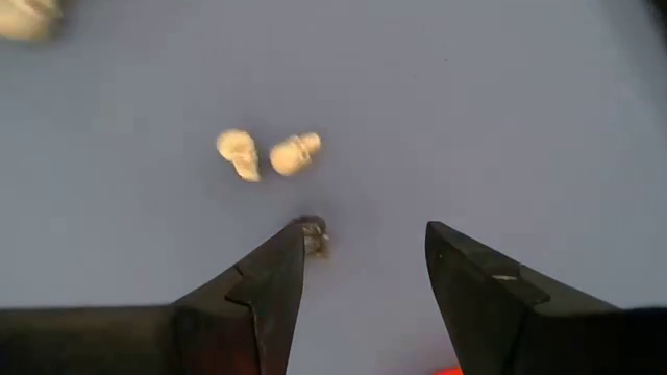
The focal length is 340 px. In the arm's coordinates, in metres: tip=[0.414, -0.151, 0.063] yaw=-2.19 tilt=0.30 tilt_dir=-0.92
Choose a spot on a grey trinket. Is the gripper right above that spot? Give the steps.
Grey trinket: pixel (313, 235)
Where the gripper would land: (341, 213)
Offset right in the image ≈ -0.014 m
Offset up in the image ≈ -0.009 m
Image right, in the arm's axes = (cos(yaw), sin(yaw)) = (cos(-2.19), sin(-2.19)) = (-0.580, -0.814)
Image up, in the arm's axes = (-sin(yaw), cos(yaw)) = (0.814, -0.580)
Move = offset right × image right + offset up × image up = -0.014 × (-0.580, -0.814) + (-0.009) × (0.814, -0.580) = (0.001, 0.017) m
Target = tip + move = (0.414, -0.151) + (0.001, 0.017) = (0.415, -0.134) m
Distance to move = √(0.001² + 0.017²) = 0.017 m
Lined up (within 0.02 m)? 0.017 < 0.02, so yes
